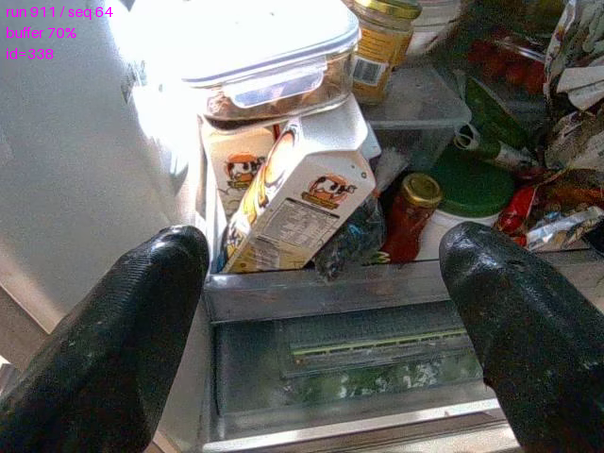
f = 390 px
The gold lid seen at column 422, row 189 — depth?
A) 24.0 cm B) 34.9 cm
B
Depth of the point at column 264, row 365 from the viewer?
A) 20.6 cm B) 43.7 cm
B
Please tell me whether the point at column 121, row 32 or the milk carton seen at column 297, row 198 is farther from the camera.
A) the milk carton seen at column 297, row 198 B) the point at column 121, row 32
A
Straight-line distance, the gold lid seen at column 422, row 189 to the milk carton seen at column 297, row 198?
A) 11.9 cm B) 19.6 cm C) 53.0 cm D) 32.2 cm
A
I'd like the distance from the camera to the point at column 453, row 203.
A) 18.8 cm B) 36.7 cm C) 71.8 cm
B
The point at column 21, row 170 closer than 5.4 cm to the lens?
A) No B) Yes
A
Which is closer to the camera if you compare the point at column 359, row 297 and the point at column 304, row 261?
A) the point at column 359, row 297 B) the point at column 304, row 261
B
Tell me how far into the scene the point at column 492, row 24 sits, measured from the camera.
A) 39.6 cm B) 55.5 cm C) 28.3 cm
A
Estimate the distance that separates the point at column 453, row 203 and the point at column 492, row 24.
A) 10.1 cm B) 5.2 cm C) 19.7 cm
C
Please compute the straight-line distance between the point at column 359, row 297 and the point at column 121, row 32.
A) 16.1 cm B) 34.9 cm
B
